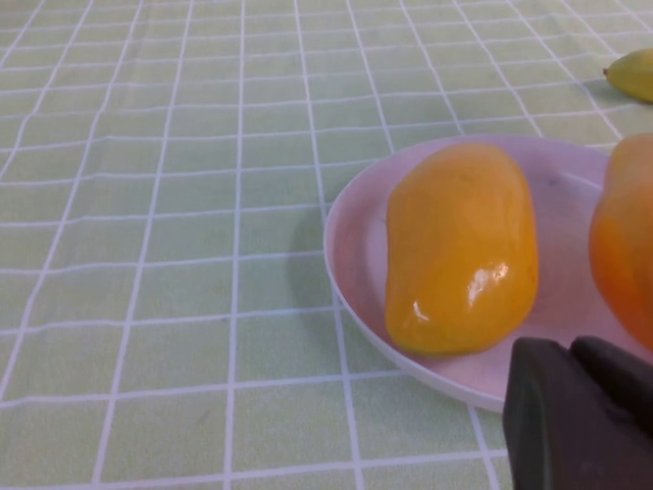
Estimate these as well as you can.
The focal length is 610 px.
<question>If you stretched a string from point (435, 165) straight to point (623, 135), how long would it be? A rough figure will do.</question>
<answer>Roughly 19cm</answer>
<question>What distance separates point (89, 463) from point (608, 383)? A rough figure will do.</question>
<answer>Roughly 20cm</answer>
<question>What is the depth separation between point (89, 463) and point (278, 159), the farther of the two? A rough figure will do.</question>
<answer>Roughly 15cm</answer>
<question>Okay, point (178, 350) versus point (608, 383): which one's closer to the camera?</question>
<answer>Point (608, 383)</answer>
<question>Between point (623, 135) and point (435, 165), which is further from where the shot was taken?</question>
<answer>Point (623, 135)</answer>
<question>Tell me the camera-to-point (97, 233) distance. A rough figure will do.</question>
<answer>Roughly 34cm</answer>
